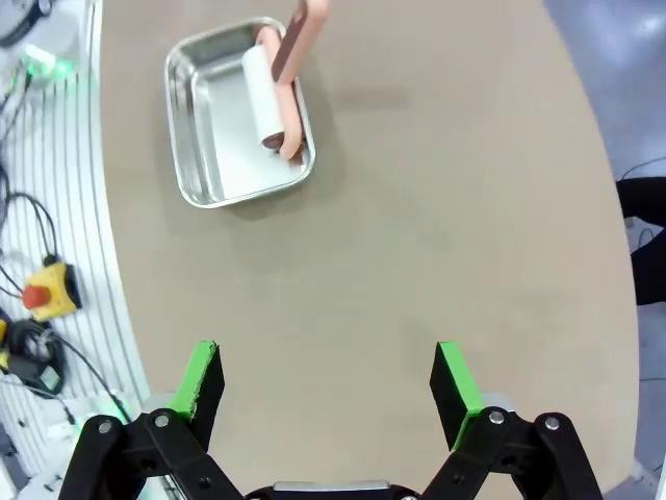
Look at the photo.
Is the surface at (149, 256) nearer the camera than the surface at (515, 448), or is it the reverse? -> It looks like the surface at (515, 448) is nearer.
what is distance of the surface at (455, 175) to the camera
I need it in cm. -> Roughly 37cm.
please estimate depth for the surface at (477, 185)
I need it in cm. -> Maybe 37cm.
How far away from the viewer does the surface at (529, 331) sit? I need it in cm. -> Its depth is about 37cm.
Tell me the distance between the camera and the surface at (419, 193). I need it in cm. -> I'd say 37cm.
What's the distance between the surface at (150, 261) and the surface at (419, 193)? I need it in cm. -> They're about 29cm apart.
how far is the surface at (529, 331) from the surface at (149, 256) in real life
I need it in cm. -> Roughly 42cm in a straight line.
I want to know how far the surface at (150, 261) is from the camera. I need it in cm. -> 38cm from the camera.
